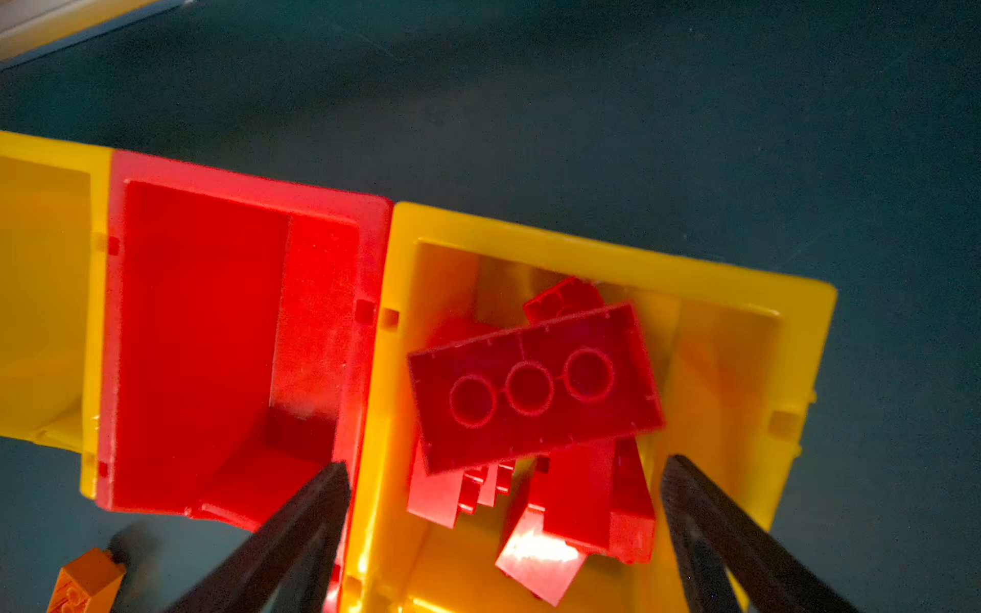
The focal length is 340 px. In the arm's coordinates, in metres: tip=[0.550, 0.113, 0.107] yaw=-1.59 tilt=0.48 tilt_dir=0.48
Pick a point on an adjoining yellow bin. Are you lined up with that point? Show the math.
Adjoining yellow bin: pixel (747, 384)
Spot straight below the gripper: (528, 379)
Error right in the picture: about 0.069 m
Error up in the picture: about 0.024 m
Picture right, in the arm's axes = (cos(yaw), sin(yaw)) = (cos(-1.59), sin(-1.59)) = (-0.019, -1.000)
Picture up, in the arm's axes = (-sin(yaw), cos(yaw)) = (1.000, -0.019)
Move = error right * picture right + error up * picture up = 0.069 * (-0.019, -1.000) + 0.024 * (1.000, -0.019) = (0.023, -0.069) m
Goal = tip + move = (0.550, 0.113) + (0.023, -0.069) = (0.573, 0.044) m
Distance to move = sqrt(0.023^2 + (-0.069)^2) = 0.073 m
Lined up (within 0.02 m)? 0.073 >= 0.02, so no
